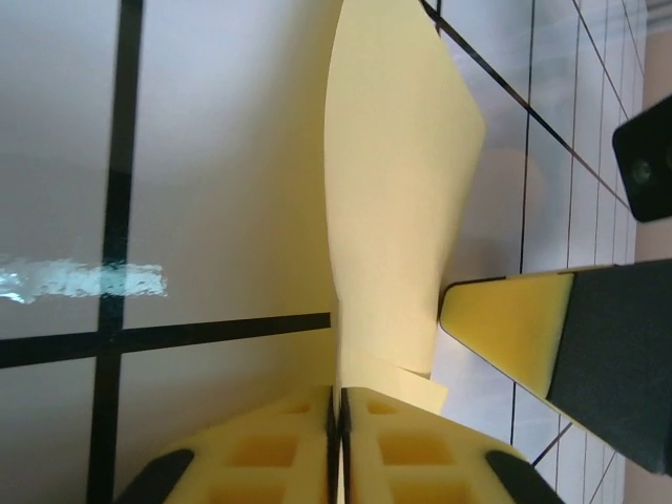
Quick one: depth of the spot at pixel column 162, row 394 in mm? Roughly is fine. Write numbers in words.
Seventy-four millimetres.
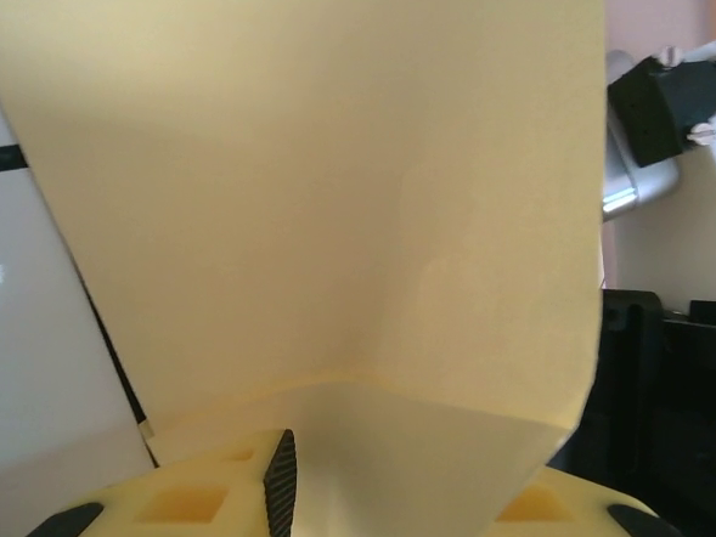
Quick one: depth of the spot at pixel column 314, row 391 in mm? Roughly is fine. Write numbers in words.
One hundred twelve millimetres.
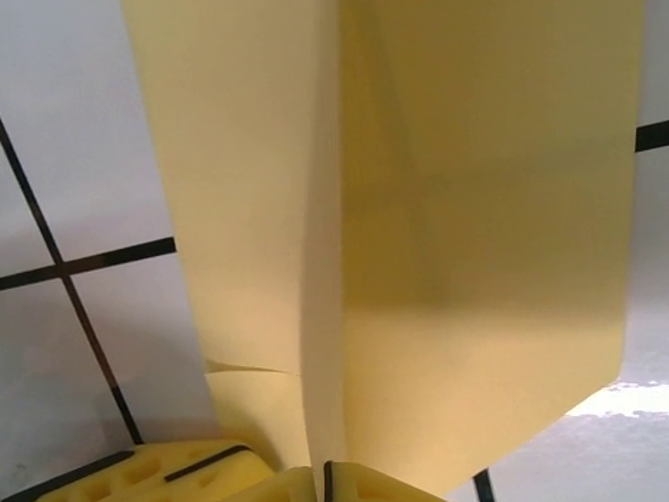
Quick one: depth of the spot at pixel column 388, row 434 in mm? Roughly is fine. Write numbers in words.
One hundred twenty-seven millimetres.
